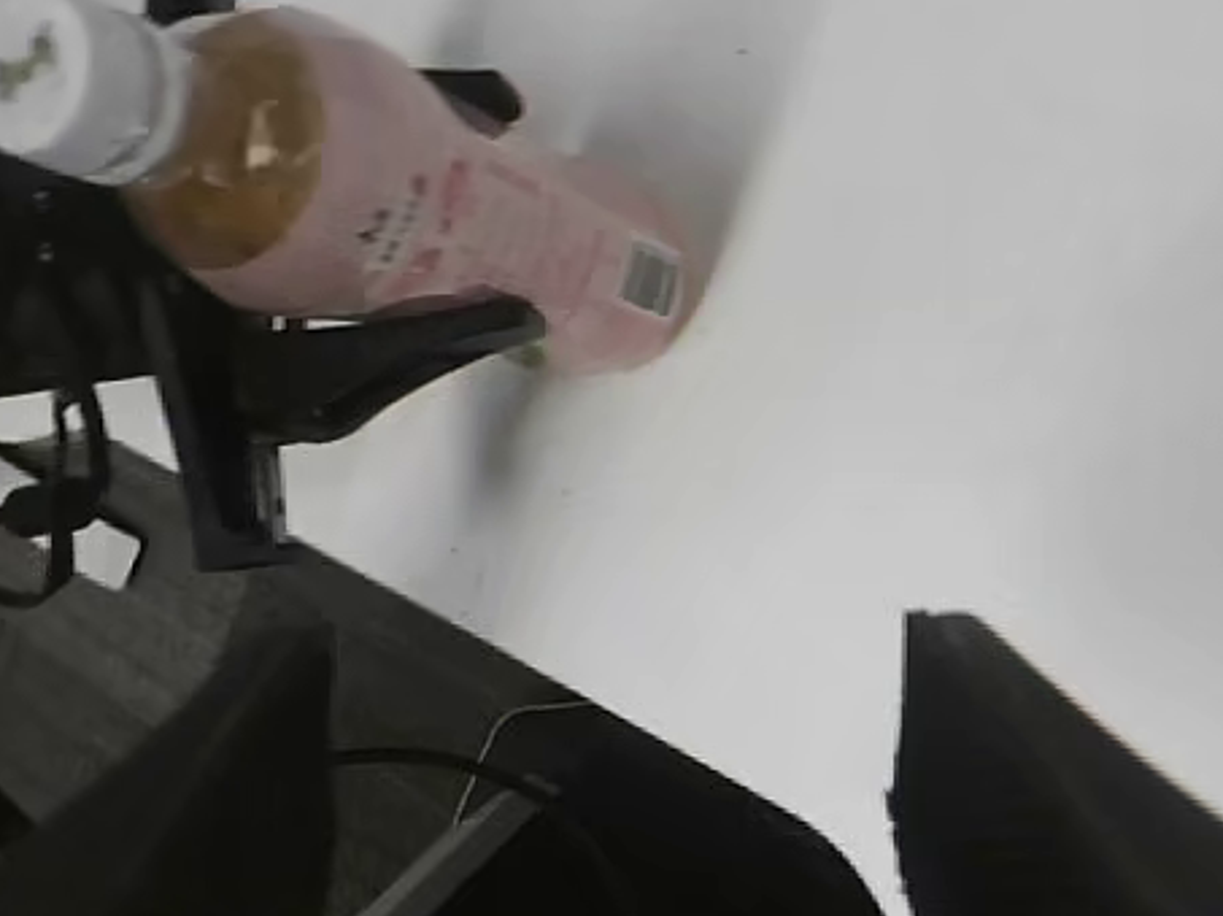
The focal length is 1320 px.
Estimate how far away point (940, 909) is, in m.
0.11
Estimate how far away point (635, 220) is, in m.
0.34
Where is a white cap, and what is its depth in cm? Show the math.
Location: (79, 95)
Edges: (49, 169), (104, 5)
Size in the image = sqrt((104 - 49)^2 + (169 - 5)^2) = 173 px
Real size: about 2.5 cm
Depth = focal length * real size / size in the image = 1320 * 2.5 / 173 = 19.1 cm
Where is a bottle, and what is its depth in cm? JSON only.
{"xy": [290, 163], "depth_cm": 22.4}
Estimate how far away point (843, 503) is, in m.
0.38
